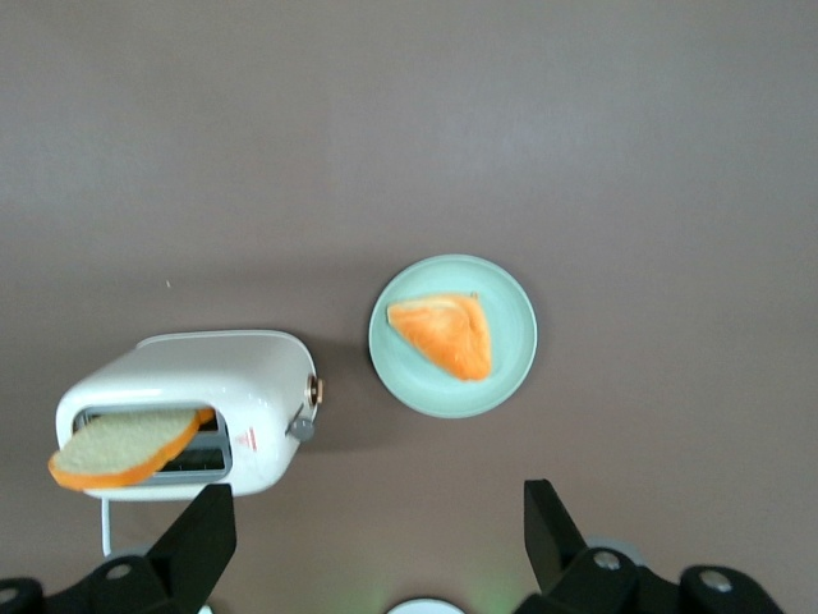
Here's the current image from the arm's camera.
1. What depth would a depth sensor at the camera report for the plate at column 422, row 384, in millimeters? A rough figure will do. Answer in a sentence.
The scene depth at the plate at column 422, row 384 is 619 millimeters.
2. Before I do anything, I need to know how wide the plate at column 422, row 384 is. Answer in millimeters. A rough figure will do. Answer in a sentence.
The plate at column 422, row 384 measures 200 millimeters across.
